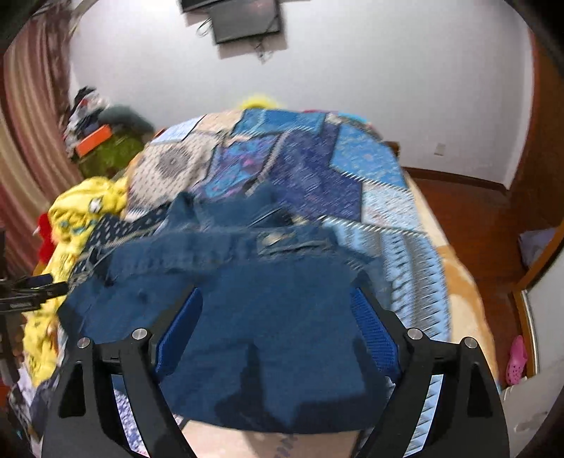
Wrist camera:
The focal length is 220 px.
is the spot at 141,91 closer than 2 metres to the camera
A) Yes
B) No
A) Yes

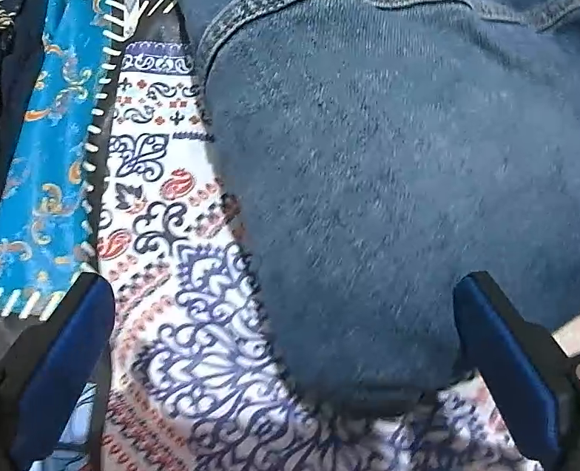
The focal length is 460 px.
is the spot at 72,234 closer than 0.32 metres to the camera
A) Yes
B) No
A) Yes

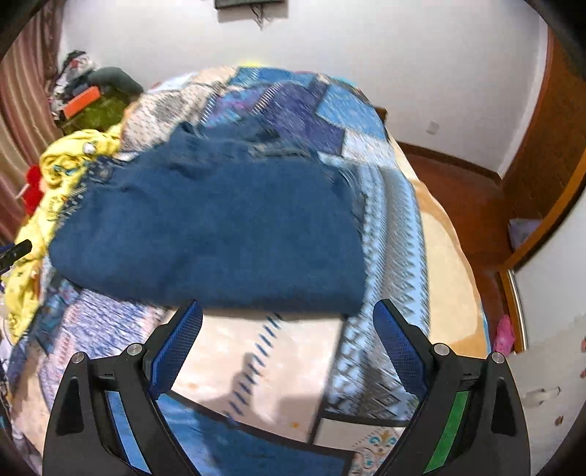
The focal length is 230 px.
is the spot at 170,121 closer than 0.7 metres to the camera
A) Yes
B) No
A) Yes

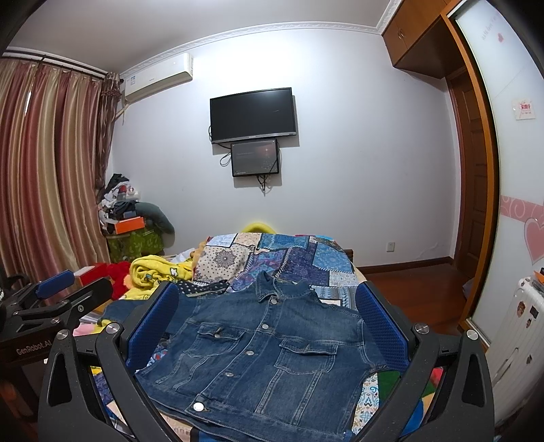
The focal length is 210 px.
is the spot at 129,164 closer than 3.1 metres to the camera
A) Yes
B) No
A) Yes

